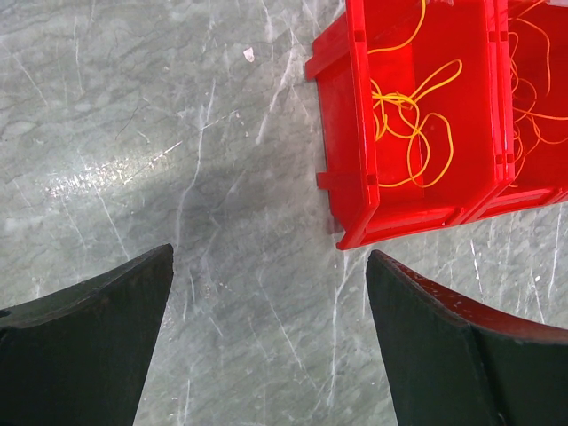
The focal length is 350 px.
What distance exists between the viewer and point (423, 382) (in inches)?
3.47

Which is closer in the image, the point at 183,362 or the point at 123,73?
the point at 123,73

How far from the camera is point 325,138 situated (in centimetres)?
29.2

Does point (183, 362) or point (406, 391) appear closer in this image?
point (406, 391)

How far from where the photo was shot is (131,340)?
0.110 meters

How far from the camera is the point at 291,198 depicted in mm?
292

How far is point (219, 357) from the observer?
11.12 inches

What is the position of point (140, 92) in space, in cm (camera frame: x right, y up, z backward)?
(-10.2, 8.8, -24.8)

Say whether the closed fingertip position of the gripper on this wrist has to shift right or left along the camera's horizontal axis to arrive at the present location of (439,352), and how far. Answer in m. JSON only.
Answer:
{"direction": "right", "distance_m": 0.042}

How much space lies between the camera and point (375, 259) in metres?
0.134

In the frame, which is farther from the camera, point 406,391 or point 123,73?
point 123,73

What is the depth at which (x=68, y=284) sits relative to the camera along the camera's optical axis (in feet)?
0.796

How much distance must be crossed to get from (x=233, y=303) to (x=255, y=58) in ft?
0.647

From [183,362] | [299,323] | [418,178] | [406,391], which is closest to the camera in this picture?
[406,391]

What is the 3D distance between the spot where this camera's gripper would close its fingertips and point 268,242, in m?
0.139

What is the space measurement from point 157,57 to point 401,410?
26.0 centimetres

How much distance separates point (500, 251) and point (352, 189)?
23.6 centimetres

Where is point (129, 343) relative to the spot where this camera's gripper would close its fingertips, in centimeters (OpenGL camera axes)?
(-4.2, -2.2, 4.1)

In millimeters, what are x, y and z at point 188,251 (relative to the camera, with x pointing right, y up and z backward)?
(-73, -28, -268)

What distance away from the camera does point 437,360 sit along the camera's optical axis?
0.263 feet

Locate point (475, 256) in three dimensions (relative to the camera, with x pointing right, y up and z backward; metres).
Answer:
(0.204, -0.044, -0.365)

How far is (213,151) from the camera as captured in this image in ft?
0.879

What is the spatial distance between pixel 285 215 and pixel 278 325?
0.310ft

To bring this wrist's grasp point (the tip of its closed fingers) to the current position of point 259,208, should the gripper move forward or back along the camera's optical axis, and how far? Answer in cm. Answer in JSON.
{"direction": "forward", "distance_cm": 13.4}

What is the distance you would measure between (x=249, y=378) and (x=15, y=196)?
0.222m

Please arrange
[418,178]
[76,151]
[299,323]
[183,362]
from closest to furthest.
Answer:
1. [76,151]
2. [183,362]
3. [299,323]
4. [418,178]

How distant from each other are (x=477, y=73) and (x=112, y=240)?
0.297m
